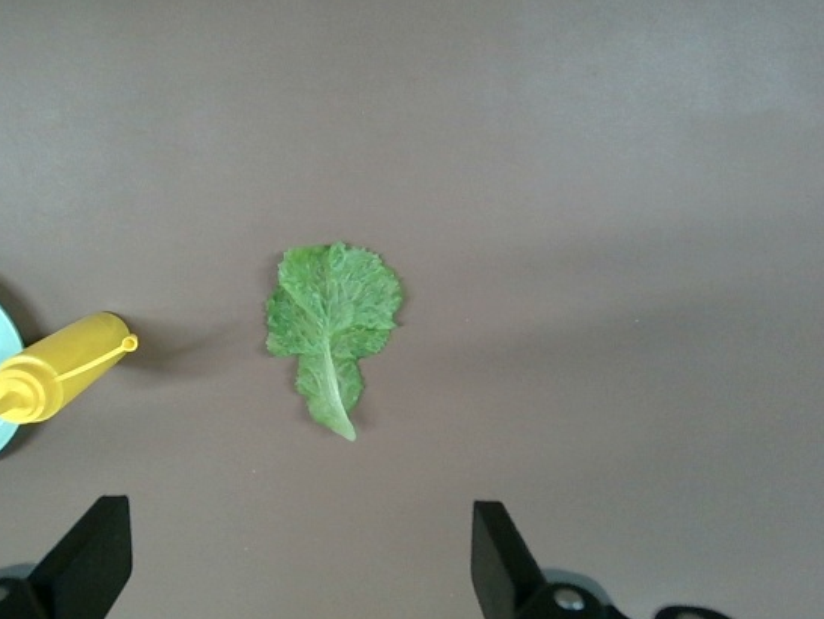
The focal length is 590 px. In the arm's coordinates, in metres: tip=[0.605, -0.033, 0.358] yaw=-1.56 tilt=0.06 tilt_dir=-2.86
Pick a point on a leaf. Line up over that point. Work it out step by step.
Leaf: at (335, 299)
Where the gripper would land: (322, 304)
Gap right in the picture ~ 0.012 m
Gap up in the picture ~ 0.003 m
Picture right, in the arm's axes = (cos(yaw), sin(yaw)) = (cos(-1.56), sin(-1.56)) = (0.011, -1.000)
Picture up, in the arm's axes = (-sin(yaw), cos(yaw)) = (1.000, 0.011)
Move = gap right * picture right + gap up * picture up = 0.012 * (0.011, -1.000) + 0.003 * (1.000, 0.011) = (0.003, -0.012) m
Target = tip + move = (0.605, -0.033) + (0.003, -0.012) = (0.608, -0.045) m
Length of the move = sqrt(0.003**2 + (-0.012)**2) = 0.012 m
Lined up already (within 0.02 m)? 0.012 < 0.02, so yes
